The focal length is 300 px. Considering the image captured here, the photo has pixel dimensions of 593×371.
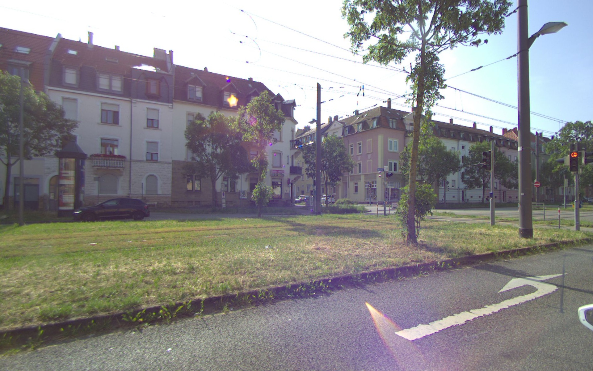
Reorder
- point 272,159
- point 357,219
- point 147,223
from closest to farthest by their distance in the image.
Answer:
point 147,223, point 357,219, point 272,159

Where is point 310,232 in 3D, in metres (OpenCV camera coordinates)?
(0.39, 1.43, 10.27)

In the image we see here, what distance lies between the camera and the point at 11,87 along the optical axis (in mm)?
20846

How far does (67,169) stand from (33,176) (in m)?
12.0

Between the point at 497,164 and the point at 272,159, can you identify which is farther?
the point at 497,164

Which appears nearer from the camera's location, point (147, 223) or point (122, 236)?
point (122, 236)

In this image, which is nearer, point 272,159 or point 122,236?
point 122,236

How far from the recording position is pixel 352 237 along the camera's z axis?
342 inches

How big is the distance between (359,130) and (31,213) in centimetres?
4619

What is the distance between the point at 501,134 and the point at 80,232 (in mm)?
85829

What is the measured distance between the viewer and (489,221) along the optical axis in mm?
13035

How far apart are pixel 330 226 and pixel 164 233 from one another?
5.86m

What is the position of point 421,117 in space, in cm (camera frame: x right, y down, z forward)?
(309, -169, 767)

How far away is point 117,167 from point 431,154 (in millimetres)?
37430

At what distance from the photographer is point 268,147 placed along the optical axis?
40.5 meters

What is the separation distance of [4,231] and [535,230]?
1837cm

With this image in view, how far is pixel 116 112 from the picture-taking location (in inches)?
1255

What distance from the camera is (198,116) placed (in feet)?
94.7

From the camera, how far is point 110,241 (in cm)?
804

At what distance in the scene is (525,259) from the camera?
21.9 ft

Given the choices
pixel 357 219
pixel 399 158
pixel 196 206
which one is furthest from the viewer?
pixel 399 158

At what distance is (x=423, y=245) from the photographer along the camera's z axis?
7.14m

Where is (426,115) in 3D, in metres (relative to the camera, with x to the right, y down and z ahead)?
(3.22, -1.75, 7.68)
